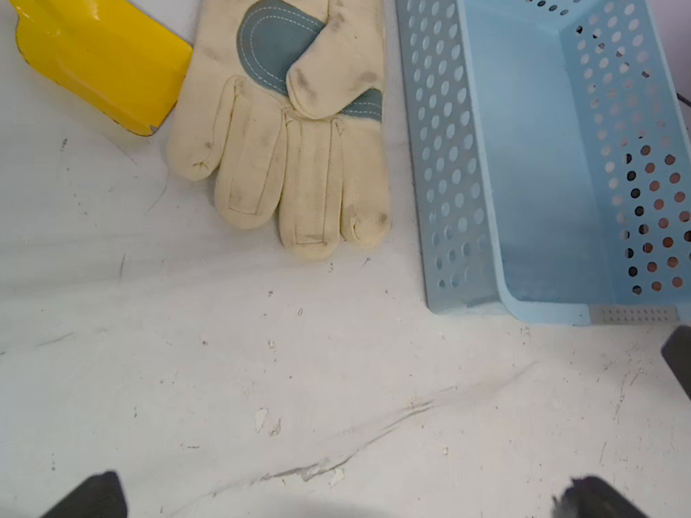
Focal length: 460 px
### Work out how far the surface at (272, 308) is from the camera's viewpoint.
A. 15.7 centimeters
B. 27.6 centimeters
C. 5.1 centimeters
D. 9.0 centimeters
B. 27.6 centimeters

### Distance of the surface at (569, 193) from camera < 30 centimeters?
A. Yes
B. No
B. No

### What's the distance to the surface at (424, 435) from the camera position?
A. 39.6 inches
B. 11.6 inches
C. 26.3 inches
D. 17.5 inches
B. 11.6 inches

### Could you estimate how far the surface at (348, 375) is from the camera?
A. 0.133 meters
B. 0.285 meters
B. 0.285 meters

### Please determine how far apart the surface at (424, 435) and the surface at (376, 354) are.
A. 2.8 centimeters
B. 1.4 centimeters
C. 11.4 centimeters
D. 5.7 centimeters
D. 5.7 centimeters

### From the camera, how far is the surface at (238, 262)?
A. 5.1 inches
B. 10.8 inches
B. 10.8 inches

